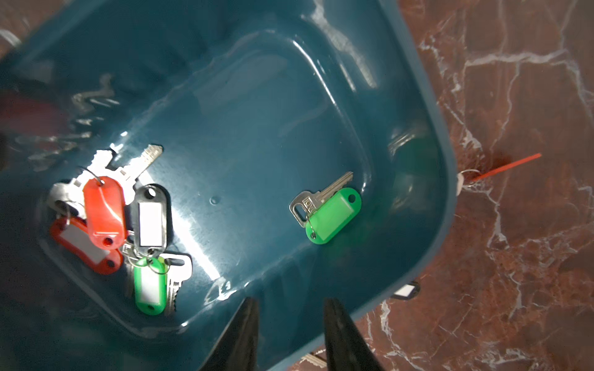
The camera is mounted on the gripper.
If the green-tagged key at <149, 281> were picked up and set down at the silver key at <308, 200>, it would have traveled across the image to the right.
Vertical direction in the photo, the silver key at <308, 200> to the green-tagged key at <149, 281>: down.
